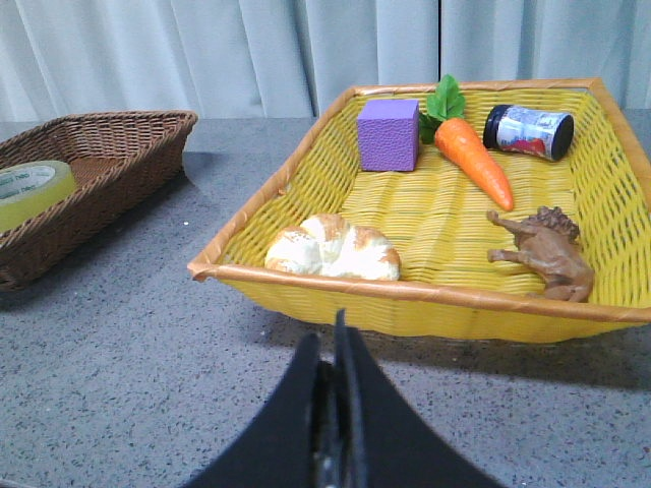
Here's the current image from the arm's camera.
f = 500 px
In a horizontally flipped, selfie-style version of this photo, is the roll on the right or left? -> Right.
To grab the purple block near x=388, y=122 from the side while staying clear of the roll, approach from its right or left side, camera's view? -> Right.
